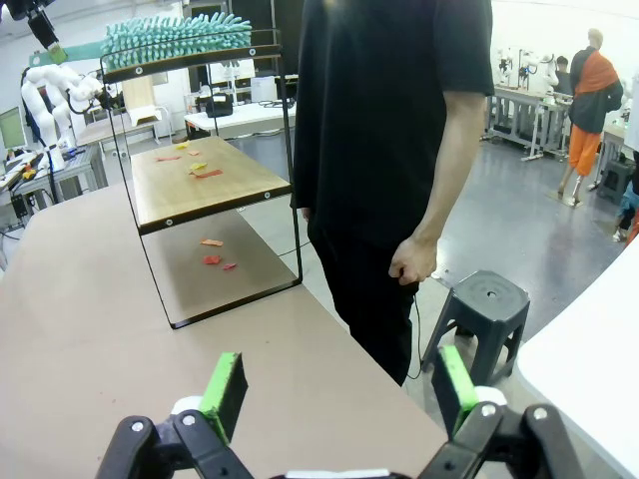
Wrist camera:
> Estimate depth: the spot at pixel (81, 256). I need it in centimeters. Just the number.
65.6
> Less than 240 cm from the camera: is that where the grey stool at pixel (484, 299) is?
yep
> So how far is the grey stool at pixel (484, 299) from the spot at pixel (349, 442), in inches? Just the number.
37.4
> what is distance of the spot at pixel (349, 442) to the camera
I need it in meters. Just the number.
0.321
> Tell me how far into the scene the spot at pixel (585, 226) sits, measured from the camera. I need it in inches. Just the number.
90.3
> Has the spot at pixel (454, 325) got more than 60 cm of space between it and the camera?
yep
